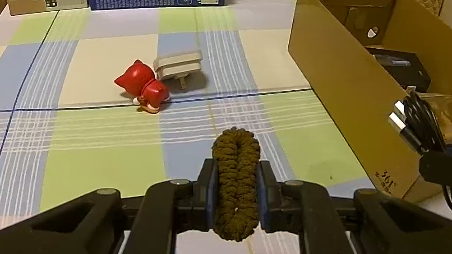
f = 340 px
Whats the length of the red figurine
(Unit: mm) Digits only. 64
